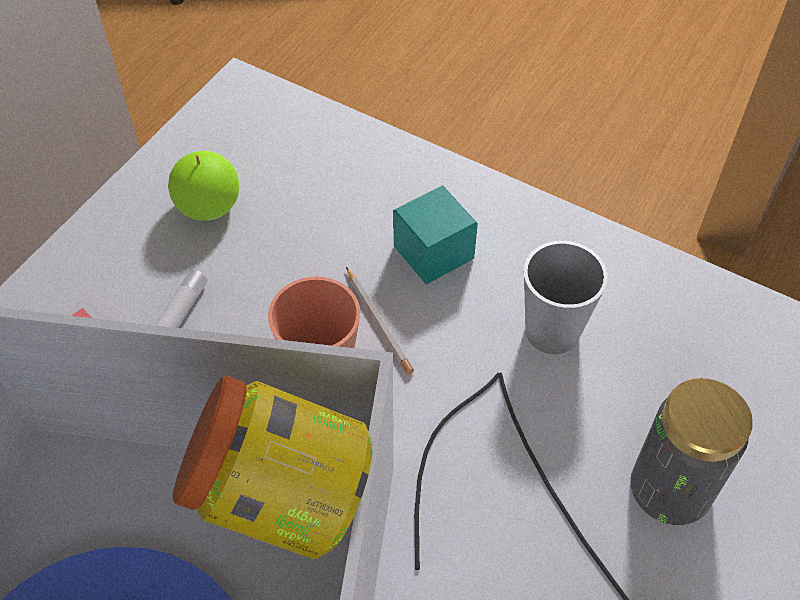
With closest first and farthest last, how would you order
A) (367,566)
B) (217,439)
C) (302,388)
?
(217,439) < (367,566) < (302,388)

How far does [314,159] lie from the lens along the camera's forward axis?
98.7cm

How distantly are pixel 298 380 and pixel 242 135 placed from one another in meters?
0.393

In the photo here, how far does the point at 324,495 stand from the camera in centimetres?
57.2

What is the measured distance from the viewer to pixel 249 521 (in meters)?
0.575

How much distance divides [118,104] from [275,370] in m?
0.707

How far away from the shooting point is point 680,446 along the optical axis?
68.3 cm

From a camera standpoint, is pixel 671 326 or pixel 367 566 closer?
pixel 367 566

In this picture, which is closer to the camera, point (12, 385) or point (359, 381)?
point (359, 381)

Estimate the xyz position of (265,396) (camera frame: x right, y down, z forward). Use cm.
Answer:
(-7.8, 5.6, 58.6)

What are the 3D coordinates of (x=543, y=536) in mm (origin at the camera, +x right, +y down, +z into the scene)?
(108, 179, 765)

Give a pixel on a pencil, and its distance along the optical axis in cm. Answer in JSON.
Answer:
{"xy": [381, 324], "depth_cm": 86.7}

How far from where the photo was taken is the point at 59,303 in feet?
2.913

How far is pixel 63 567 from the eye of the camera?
0.727 m

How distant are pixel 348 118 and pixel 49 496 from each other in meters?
0.465

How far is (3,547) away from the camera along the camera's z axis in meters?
0.756

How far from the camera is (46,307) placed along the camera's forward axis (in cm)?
88.5

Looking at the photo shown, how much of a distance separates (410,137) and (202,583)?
0.484 m
